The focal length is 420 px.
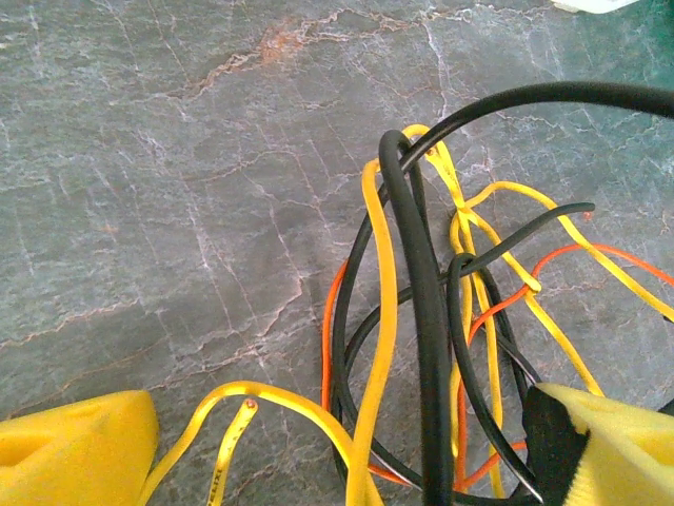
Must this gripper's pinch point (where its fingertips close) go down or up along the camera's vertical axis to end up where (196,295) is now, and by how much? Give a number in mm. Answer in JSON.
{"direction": "up", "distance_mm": 24}

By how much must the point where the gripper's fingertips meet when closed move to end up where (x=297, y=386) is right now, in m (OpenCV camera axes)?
(-0.010, 0.001, 0.017)

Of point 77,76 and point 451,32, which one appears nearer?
point 77,76

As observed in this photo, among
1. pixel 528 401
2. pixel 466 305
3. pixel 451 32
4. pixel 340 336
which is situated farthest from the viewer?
pixel 451 32

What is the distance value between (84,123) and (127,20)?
0.106 ft

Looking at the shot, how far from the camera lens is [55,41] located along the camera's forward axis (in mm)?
101

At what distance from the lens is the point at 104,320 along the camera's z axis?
3.74 inches

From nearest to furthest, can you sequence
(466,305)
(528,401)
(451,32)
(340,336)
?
1. (528,401)
2. (340,336)
3. (466,305)
4. (451,32)

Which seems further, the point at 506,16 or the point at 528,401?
the point at 506,16

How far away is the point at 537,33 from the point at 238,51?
13.8 cm

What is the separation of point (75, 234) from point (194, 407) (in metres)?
0.05

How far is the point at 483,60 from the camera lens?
0.537 feet

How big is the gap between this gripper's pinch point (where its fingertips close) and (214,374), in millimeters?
32

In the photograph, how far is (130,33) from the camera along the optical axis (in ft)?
0.36

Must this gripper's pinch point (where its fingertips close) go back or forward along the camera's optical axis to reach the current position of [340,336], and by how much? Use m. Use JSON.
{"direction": "forward", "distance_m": 0.020}

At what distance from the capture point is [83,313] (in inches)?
3.69

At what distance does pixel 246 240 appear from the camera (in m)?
0.11

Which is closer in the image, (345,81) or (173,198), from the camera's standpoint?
(173,198)

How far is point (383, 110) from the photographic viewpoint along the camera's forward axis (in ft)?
0.46

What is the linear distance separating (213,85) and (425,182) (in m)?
0.07

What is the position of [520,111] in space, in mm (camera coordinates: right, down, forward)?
(77, -58, 167)

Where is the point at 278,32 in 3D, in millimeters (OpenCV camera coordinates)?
(-17, -69, 128)

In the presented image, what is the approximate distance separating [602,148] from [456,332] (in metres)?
0.13

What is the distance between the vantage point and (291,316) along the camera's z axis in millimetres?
113

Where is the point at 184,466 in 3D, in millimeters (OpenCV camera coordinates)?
(-34, 50, 96)

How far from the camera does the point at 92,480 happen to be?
2.87 inches

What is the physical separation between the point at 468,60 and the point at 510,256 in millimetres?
78
